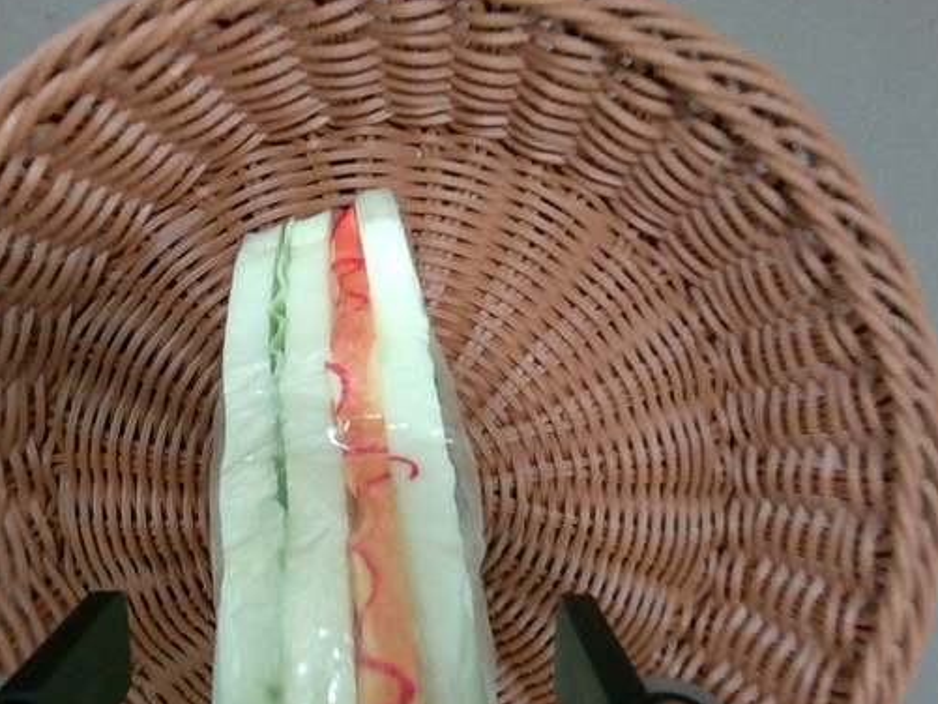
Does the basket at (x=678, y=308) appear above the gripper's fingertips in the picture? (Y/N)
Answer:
Y
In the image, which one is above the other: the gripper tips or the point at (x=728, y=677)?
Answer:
the gripper tips
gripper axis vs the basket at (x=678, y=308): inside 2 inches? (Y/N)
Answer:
N
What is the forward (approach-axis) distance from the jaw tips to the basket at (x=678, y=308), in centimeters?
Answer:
7.1 centimeters
